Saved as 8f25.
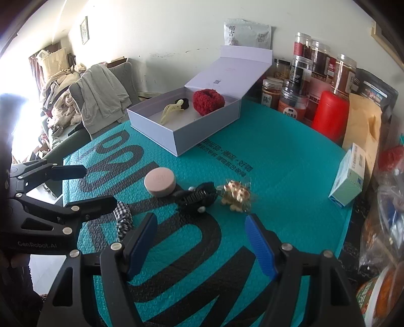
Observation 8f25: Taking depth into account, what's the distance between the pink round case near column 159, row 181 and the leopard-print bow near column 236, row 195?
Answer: 0.121m
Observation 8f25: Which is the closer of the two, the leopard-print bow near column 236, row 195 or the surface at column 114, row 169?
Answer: the leopard-print bow near column 236, row 195
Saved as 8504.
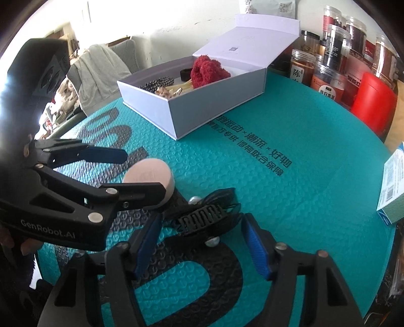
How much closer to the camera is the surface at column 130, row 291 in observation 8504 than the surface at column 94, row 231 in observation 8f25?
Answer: 0.154m
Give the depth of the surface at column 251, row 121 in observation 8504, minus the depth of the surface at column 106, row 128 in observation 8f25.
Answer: -0.598m
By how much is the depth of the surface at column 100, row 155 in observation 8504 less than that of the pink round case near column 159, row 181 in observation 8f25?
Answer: 0.093m
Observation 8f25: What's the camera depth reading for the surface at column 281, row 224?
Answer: 0.202m
